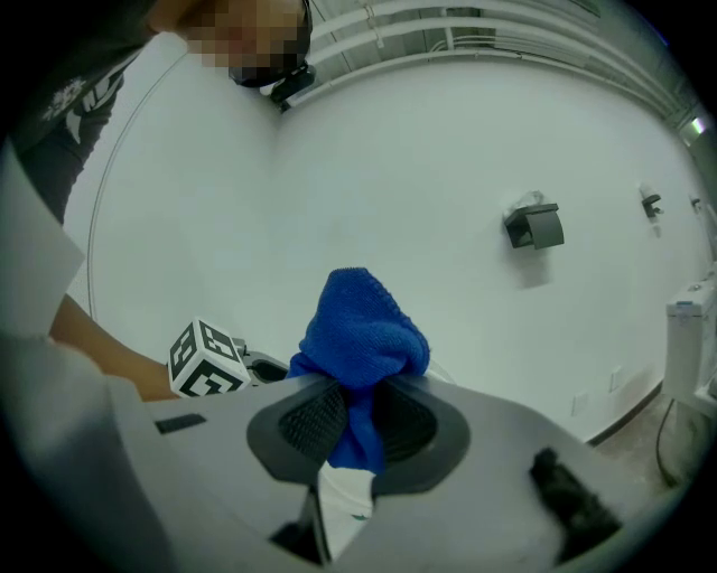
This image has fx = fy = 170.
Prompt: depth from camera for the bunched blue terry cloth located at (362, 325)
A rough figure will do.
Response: 10 cm.

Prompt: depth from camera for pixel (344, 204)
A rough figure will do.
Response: 71 cm.

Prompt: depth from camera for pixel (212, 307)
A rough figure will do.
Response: 54 cm.

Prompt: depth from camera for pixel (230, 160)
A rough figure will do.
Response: 66 cm.

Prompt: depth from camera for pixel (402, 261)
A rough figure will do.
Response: 60 cm.

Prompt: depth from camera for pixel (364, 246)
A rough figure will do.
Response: 66 cm.

